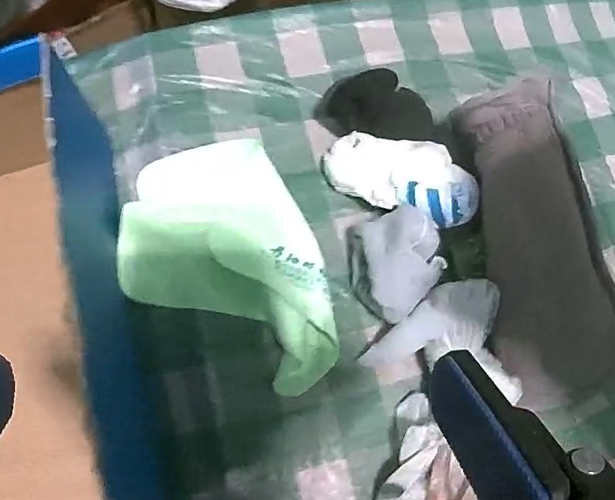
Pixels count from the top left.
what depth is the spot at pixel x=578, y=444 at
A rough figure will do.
~28 centimeters
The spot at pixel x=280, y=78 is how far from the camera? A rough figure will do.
~33 centimeters
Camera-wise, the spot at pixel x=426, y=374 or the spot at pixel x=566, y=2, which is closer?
the spot at pixel x=426, y=374
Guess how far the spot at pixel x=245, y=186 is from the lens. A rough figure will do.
~29 centimeters
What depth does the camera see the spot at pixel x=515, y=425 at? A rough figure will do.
~8 centimeters
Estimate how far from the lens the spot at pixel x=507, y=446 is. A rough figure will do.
~8 centimeters
